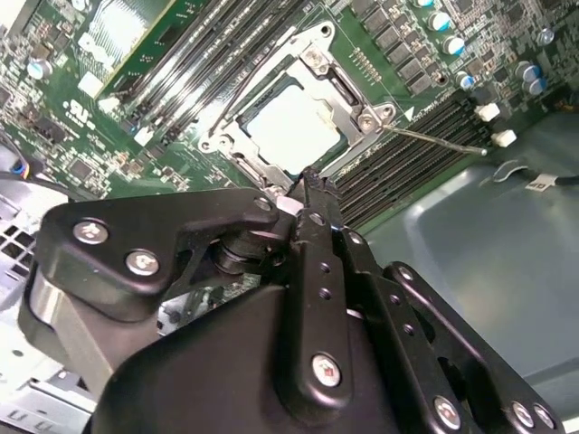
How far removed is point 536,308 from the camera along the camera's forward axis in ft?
0.475

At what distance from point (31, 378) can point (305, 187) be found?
0.216 m

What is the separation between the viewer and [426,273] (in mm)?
196

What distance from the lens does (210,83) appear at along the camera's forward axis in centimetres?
19.7

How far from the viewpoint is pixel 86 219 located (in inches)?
2.80

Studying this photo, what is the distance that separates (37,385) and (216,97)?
214 millimetres

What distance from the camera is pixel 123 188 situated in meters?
0.238

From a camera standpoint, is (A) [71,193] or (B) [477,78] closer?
(B) [477,78]

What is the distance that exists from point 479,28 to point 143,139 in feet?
0.612

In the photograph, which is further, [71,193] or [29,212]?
[29,212]

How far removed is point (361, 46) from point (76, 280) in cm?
17.5

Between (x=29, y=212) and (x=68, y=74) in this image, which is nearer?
(x=68, y=74)

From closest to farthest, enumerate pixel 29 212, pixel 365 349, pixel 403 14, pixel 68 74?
pixel 365 349, pixel 403 14, pixel 68 74, pixel 29 212

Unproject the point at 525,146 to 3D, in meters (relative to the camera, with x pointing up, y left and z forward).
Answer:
(0.039, -0.135, 0.202)

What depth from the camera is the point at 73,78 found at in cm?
19.9

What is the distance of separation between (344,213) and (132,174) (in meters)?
0.141

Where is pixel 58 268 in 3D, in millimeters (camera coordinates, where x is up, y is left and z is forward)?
(-10, 42, 64)

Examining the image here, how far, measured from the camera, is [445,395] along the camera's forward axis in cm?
6.9

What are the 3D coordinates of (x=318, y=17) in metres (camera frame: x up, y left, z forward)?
(0.099, -0.016, 0.179)

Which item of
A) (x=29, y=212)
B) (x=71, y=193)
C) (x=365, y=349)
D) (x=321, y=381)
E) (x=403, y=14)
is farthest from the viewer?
(x=29, y=212)

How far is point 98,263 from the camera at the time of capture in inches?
2.50

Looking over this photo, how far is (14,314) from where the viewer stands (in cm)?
18.8

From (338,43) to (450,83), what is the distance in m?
0.065
